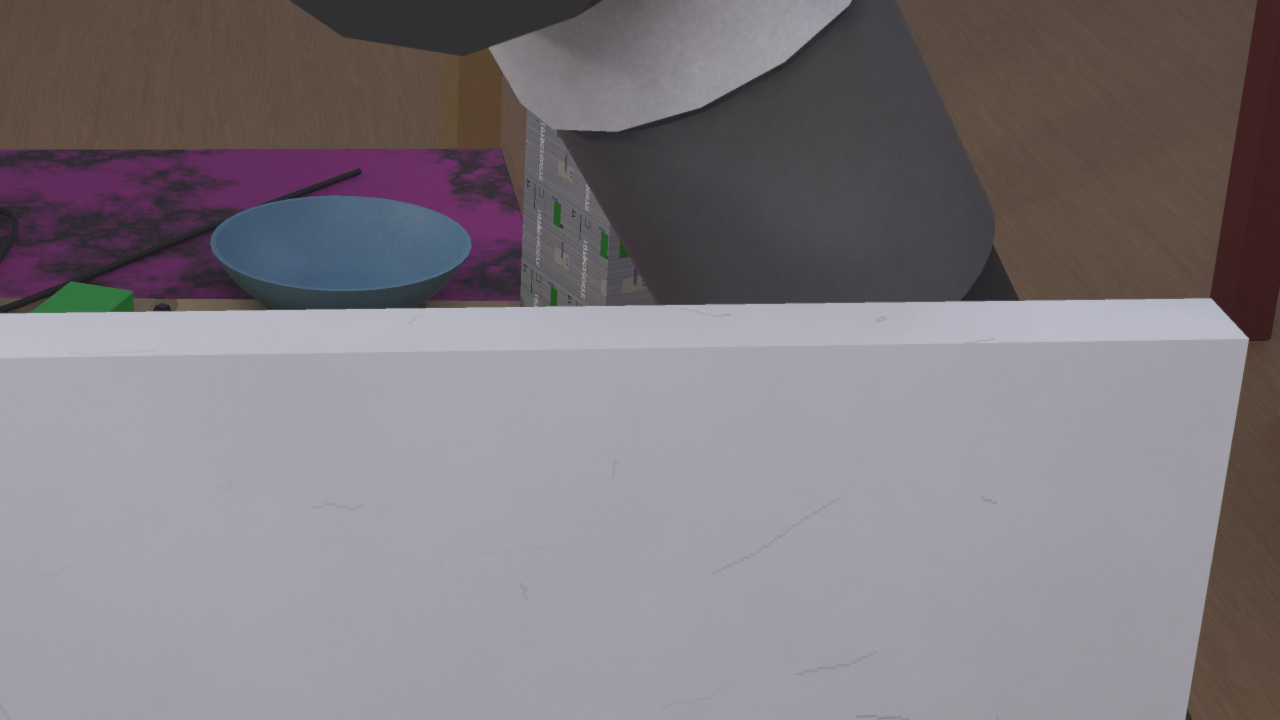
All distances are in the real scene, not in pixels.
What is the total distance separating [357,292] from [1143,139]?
8.560ft

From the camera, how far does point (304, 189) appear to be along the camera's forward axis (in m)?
1.583

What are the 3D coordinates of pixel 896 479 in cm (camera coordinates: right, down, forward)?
(4.9, 2.3, 47.2)

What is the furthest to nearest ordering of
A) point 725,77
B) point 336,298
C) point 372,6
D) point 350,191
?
point 350,191 > point 336,298 > point 725,77 > point 372,6

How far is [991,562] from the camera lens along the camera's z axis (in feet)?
1.586

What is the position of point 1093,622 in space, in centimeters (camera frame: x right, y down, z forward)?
(9.1, 5.3, 49.3)

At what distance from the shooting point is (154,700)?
1.533 ft

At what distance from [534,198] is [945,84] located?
105.64 inches

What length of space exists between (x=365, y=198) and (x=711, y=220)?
101.3 cm

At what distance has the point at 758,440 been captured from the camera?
464mm

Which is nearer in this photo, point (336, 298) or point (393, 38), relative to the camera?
point (393, 38)

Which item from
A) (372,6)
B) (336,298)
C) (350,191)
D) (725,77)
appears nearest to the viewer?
(372,6)

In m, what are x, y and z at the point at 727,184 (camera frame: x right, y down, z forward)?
(0.017, -0.034, 0.478)

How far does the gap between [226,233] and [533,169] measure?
19.3 centimetres

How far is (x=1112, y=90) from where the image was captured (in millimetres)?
3990

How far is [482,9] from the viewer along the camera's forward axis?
42.3 cm

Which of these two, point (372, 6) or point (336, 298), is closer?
point (372, 6)

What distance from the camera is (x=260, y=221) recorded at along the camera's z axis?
4.773 feet

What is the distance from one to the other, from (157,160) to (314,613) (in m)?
1.211

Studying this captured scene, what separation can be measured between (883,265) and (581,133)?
66mm

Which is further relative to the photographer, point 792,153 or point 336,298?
point 336,298

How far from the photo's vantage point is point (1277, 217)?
9.823 feet

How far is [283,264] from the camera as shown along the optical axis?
145.2cm
